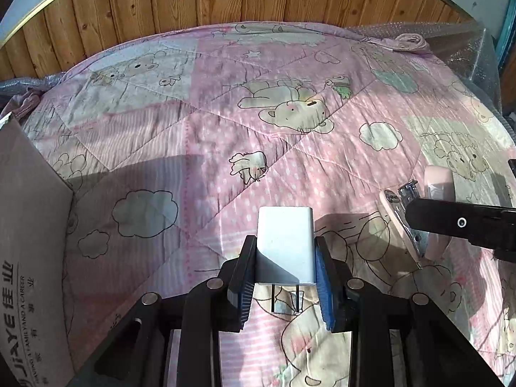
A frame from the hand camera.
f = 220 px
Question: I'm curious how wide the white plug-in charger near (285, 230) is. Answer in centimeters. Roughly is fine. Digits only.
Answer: 3

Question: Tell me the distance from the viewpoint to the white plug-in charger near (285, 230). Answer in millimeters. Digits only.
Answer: 113

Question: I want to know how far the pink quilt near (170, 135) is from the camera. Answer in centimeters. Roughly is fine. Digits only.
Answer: 21

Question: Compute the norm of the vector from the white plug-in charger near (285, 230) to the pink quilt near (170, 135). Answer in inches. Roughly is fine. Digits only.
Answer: 7

